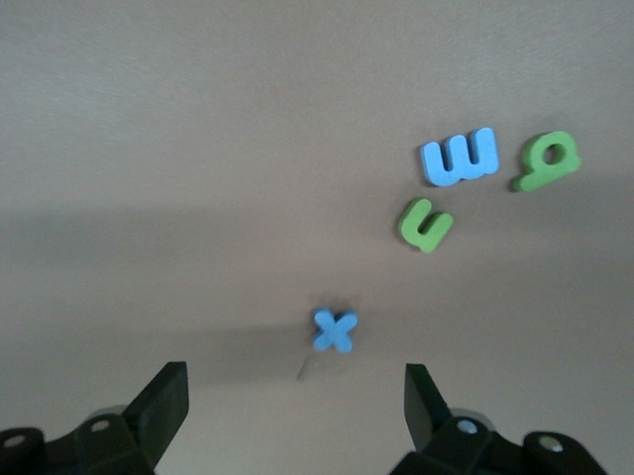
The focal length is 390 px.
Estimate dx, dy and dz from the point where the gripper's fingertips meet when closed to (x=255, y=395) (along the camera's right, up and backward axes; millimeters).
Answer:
(-30, -33, -73)

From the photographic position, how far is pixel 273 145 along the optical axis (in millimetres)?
201

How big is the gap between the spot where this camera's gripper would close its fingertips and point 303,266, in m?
0.071

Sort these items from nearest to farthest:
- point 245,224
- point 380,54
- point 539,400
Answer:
point 380,54 < point 245,224 < point 539,400

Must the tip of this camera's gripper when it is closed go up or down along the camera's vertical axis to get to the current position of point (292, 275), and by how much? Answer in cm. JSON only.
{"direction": "up", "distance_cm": 4.3}

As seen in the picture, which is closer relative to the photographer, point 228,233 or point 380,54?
point 380,54

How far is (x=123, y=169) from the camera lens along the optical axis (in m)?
0.203

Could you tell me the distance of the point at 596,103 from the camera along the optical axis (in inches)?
7.75

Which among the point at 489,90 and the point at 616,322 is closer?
the point at 489,90

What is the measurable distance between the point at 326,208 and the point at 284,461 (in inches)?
6.66

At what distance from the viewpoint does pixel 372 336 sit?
0.749 feet

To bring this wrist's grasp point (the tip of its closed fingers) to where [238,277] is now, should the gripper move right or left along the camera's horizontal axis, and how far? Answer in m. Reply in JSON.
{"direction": "left", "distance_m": 0.036}

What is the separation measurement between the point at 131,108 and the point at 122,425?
0.155 metres

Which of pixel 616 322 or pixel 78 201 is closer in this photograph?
pixel 78 201

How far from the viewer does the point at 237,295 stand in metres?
0.221

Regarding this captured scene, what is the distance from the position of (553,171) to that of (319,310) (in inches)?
5.72

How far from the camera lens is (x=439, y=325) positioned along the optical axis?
0.744 feet

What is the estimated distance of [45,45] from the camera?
187mm

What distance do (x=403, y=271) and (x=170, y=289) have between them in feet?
0.438

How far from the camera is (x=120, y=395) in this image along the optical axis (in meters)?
0.237

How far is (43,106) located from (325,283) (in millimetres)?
174

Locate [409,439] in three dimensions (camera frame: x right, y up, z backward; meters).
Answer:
(0.058, -0.128, -0.246)

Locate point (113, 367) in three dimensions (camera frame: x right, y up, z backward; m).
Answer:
(-0.126, -0.077, -0.232)

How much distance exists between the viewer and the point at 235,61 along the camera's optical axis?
0.625ft

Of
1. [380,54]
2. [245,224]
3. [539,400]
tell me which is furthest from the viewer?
[539,400]

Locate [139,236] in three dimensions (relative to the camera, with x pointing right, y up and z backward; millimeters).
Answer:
(-100, 3, -212)

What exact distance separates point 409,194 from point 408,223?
16 mm
